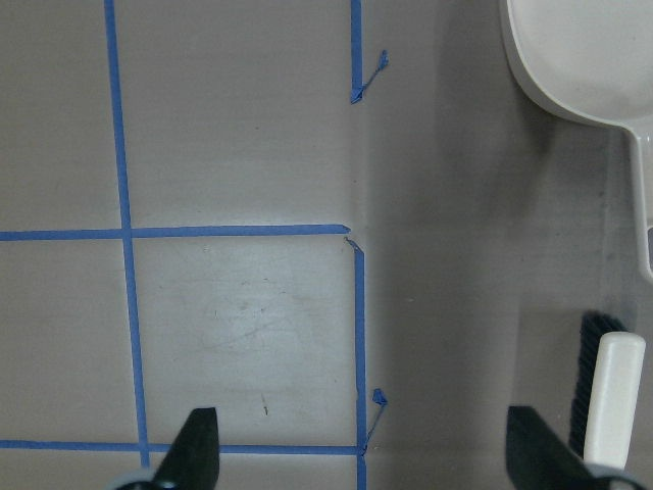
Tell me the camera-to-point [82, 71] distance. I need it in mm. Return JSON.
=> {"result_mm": 471}
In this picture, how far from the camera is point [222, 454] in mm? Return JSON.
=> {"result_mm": 517}
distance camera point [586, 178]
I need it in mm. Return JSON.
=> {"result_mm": 452}
